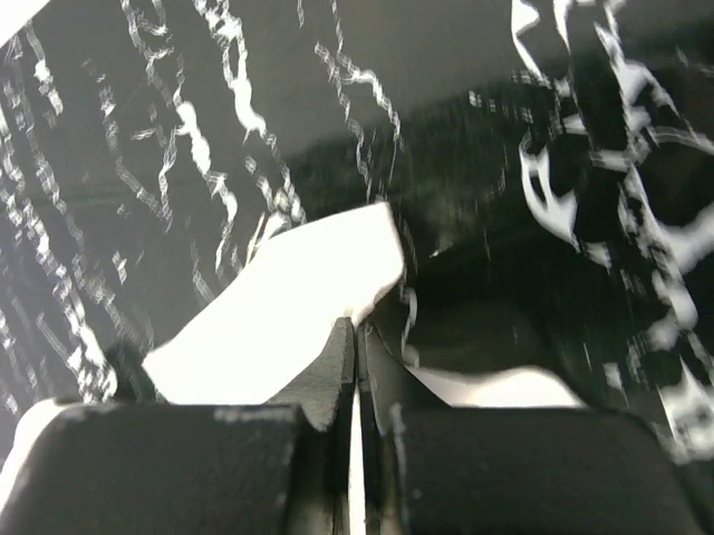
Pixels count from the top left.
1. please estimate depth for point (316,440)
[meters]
around 0.042 m
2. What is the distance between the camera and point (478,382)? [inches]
around 6.1 in
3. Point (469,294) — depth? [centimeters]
around 14.6 cm
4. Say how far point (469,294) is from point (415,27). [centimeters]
around 8.5 cm
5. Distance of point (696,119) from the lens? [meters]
around 0.104 m
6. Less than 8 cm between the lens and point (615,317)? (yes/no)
no
